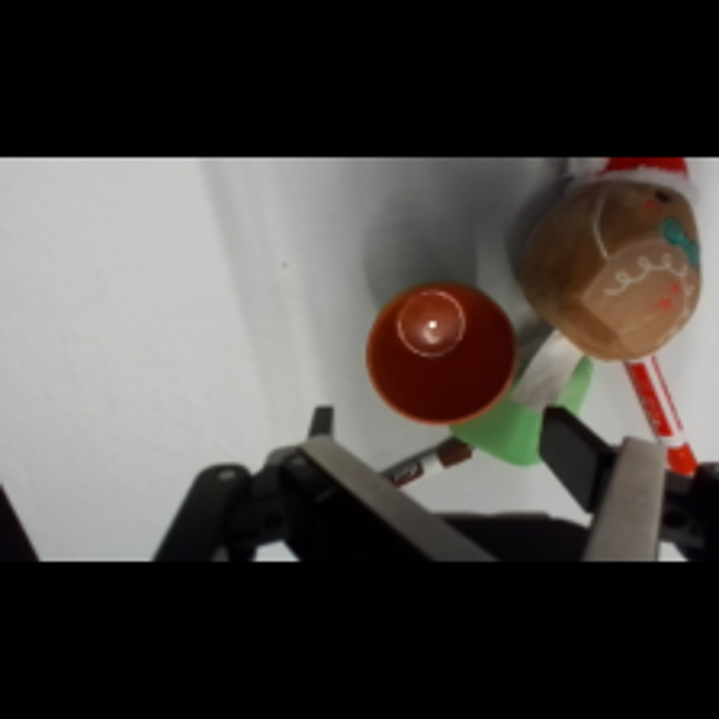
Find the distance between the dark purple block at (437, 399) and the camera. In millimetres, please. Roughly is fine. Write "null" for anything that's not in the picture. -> null
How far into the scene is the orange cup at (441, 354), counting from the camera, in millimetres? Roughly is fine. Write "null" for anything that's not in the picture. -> approx. 290 mm
